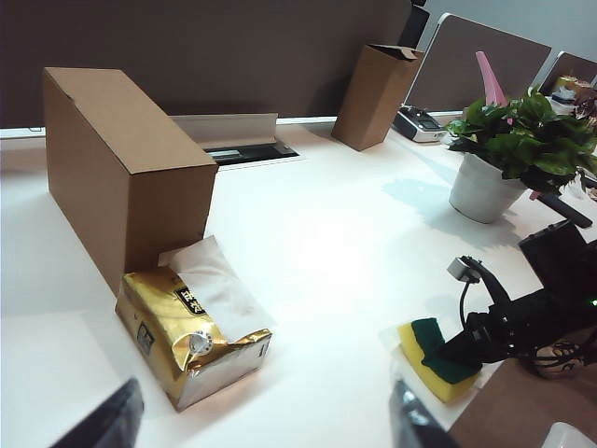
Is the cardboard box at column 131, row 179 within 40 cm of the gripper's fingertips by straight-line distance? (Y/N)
Y.

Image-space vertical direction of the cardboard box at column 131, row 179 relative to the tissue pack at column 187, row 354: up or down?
up

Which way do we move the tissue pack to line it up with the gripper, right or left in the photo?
right

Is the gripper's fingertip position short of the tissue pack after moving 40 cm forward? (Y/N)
N.

